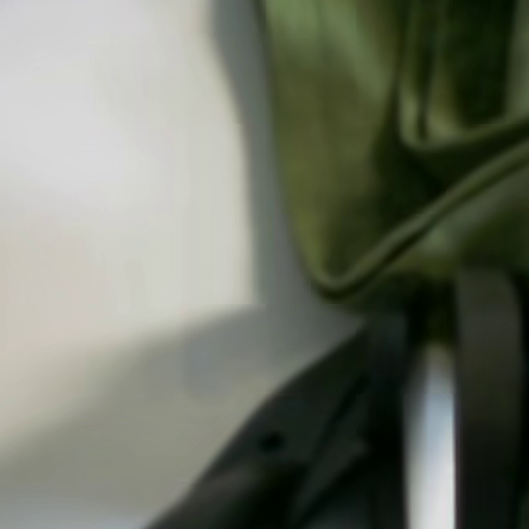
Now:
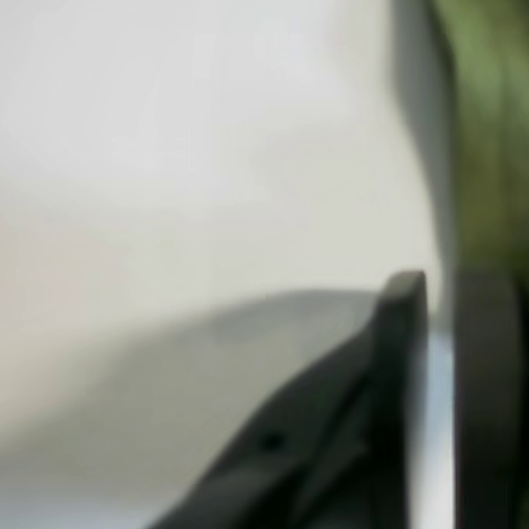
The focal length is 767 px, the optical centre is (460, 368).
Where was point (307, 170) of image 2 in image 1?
[117, 120]
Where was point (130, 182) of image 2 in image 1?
out of view
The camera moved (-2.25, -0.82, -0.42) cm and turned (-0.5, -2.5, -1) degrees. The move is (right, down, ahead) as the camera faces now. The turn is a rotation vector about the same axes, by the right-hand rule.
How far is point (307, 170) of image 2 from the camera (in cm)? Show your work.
In image 1: (117, 120)
Lens distortion: small
Corrected for the turn = (117, 120) rotated by (0.5, 2.5, 1) degrees = (160, 112)
Parallax in x = 160 - 307 = -147 px
Pixels from centre = 160 - 460 = -300 px
Depth = (focal length * move right - pixels from centre * move ahead) / parallax = (767 * (-2.25) - (-300) * (-0.42)) / (-147) = (-1725.75 - 126) / (-147) = -1851.75 / (-147) = 12.6 cm
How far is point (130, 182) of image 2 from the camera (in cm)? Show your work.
In image 1: out of view, so can't triangulate
Depth ≈ 12.0 cm
